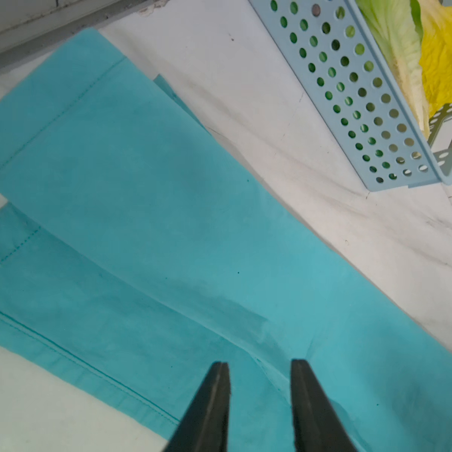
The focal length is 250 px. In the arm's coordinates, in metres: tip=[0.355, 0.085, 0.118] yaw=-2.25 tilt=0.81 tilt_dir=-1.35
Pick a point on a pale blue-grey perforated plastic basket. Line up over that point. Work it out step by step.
Pale blue-grey perforated plastic basket: pixel (320, 33)
Going straight down, the gripper lands at: (173, 320)
Offset right in the image: about 0.101 m
Offset up in the image: about 0.223 m
Image right, in the arm's axes = (cos(yaw), sin(yaw)) = (cos(-2.25), sin(-2.25)) = (-0.628, -0.778)
Image up, in the arm's axes = (-sin(yaw), cos(yaw)) = (0.778, -0.628)
Move = offset right * image right + offset up * image up = 0.101 * (-0.628, -0.778) + 0.223 * (0.778, -0.628) = (0.110, -0.219) m
Goal = tip + move = (0.355, 0.085) + (0.110, -0.219) = (0.465, -0.134) m
Length of the move = sqrt(0.110^2 + (-0.219)^2) = 0.245 m
Lined up to begin with (within 0.02 m)? 0.245 >= 0.02, so no
